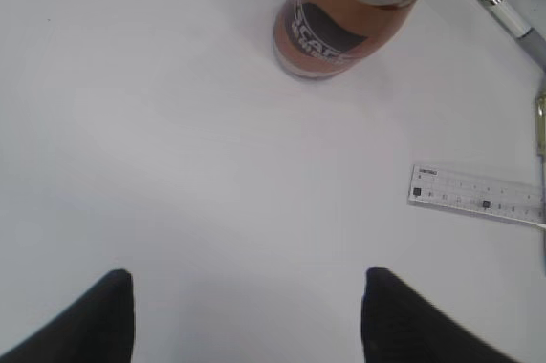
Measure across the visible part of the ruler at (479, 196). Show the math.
Physical span ≈ 2.8 cm
Endpoints: (476, 215), (483, 177)
Span in the image = √((483 − 476)² + (215 − 177)²) = 39 px
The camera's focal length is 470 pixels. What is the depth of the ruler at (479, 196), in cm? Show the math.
Distance = focal length × physical span ÷ span in the image = 470 × 2.8 ÷ 39 = 33.7 cm
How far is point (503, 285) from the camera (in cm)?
33.8
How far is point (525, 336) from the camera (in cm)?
34.0
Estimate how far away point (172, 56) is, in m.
0.301
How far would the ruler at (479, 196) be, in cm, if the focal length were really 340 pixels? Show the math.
Distance = focal length × physical span ÷ span in the image = 340 × 2.8 ÷ 39 = 24.4 cm
